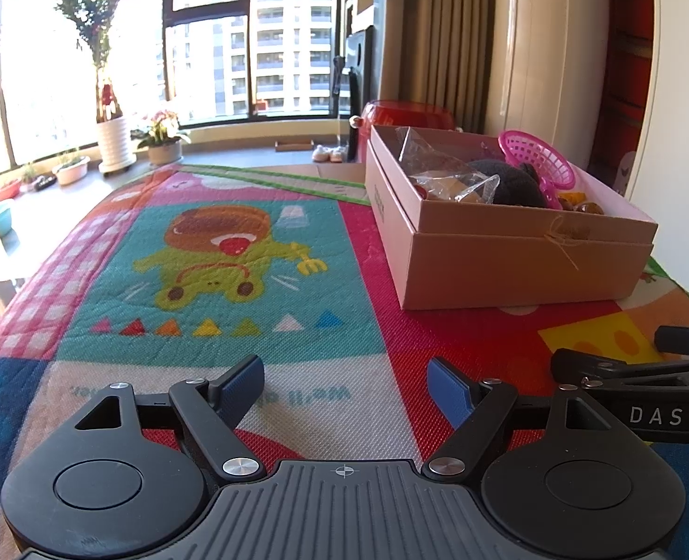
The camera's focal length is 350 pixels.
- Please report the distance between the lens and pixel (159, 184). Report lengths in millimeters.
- Approximately 362 mm.
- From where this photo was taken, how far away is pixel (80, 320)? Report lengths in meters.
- Approximately 0.18 m.
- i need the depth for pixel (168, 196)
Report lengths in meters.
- Approximately 0.33 m.
